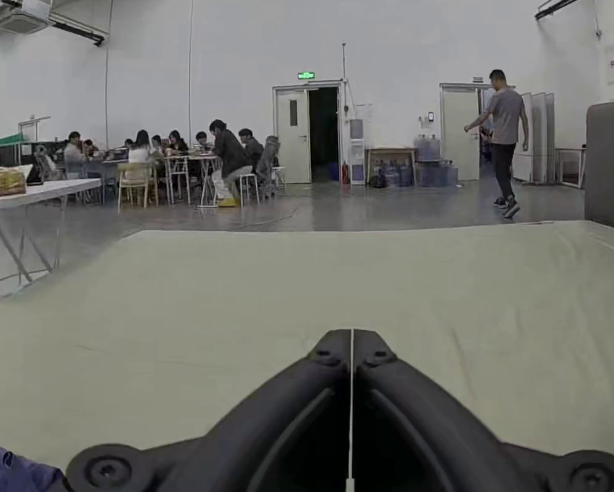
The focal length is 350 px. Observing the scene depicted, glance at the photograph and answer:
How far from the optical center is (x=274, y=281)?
90.0 centimetres

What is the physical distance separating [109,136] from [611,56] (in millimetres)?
12257

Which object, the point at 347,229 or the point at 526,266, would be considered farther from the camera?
the point at 347,229

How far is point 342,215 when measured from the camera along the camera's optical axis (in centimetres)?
437.5

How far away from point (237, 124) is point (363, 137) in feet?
8.982

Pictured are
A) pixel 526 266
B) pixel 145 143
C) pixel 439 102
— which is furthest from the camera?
pixel 439 102

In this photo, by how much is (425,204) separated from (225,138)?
2.984 meters

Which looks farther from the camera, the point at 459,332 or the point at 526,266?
the point at 526,266

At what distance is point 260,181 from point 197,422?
5.271 m

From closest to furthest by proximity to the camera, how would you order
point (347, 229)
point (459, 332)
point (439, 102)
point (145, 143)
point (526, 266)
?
point (459, 332), point (526, 266), point (347, 229), point (145, 143), point (439, 102)

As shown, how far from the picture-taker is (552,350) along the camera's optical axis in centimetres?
47.1

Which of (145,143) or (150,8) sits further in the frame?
(150,8)

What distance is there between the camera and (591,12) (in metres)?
5.134

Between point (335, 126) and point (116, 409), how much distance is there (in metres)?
7.362

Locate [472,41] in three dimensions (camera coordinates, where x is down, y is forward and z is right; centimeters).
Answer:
(-430.9, 598.6, 350.0)

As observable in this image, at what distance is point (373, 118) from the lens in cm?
678.1

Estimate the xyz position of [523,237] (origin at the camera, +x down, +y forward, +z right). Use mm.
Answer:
(-8, 1083, 763)

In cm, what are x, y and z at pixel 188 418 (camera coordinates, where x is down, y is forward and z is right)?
(23.6, 43.1, -16.4)

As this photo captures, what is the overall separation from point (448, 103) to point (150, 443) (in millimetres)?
7572

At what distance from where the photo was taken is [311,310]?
28.77 inches

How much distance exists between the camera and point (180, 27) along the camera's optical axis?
663.4 cm

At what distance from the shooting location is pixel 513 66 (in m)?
6.000

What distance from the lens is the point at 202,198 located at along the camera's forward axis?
16.764 ft
